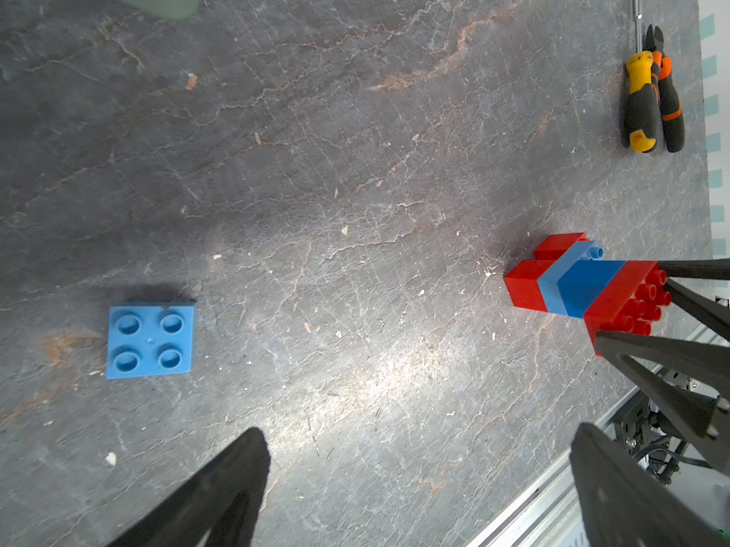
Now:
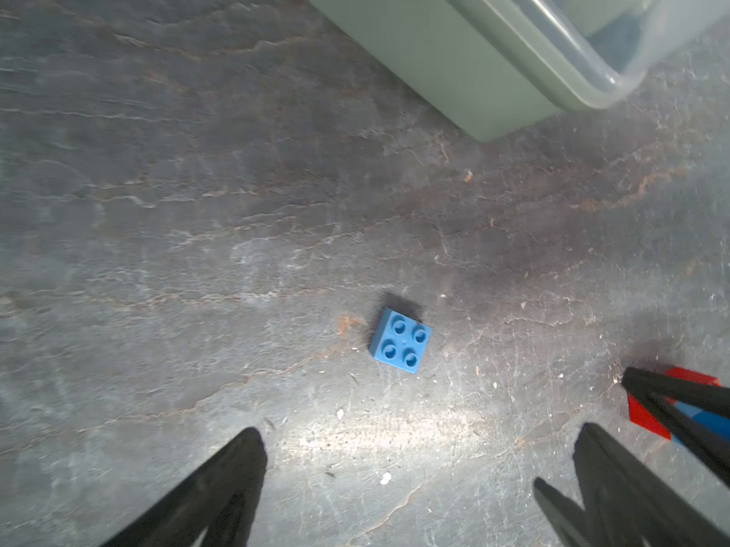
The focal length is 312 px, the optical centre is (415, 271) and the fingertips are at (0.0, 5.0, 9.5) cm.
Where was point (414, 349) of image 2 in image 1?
[172, 343]
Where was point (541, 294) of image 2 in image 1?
[366, 210]
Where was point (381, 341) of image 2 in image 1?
[110, 352]
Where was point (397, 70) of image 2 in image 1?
out of view
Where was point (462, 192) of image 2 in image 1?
[189, 107]
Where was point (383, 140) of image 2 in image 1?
out of view
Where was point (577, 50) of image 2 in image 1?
out of view
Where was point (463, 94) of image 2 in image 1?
out of view
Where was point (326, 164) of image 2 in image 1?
out of view
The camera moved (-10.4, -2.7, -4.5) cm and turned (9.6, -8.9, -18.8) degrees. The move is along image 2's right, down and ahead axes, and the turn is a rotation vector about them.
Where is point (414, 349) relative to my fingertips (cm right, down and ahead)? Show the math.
In image 1: (172, 343)
Lens distortion: small
Without the rotation = (172, 343) rotated by (-9.6, 8.9, 18.8) degrees = (219, 319)
Disparity in x = 219 - 414 = -195 px
Pixels from centre = 219 - 415 = -196 px
Depth = (focal length * move right - pixels from centre * move ahead) / disparity = (312 * (-10.4) - (-196) * (-4.5)) / (-195) = (-3244.8 - 882) / (-195) = -4126.8 / (-195) = 21.2 cm
Right of the camera: about -0.1 cm
Down from the camera: about 4.9 cm
From the fingertips = (right, down, depth) - fingertips = (-0.1, 4.9, 21.2) - (0.0, 5.0, 9.5) = (-0.1, -0.1, 11.7) cm
Would the fingertips close on that exact spot? no
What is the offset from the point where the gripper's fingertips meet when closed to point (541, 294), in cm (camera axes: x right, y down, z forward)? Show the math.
In image 1: (366, 210)
Lens distortion: small
Without the rotation = (366, 210) rotated by (-9.6, 8.9, 18.8) degrees = (428, 258)
Disparity in x = 428 - 541 = -113 px
Pixels from centre = 428 - 415 = 13 px
Depth = (focal length * move right - pixels from centre * move ahead) / disparity = (312 * (-10.4) - 13 * (-4.5)) / (-113) = (-3244.8 - (-58.5)) / (-113) = -3186.3 / (-113) = 28.2 cm
Right of the camera = (x - centre x) * depth / focal length = (541 - 415) * 28.2 / 312 = 11.4 cm
Down from the camera = (y - centre y) * depth / focal length = (294 - 271) * 28.2 / 312 = 2.1 cm
From the fingertips = (right, down, depth) - fingertips = (11.4, 2.1, 28.2) - (0.0, 5.0, 9.5) = (11.4, -2.9, 18.7) cm
Would the fingertips close on that exact spot? no
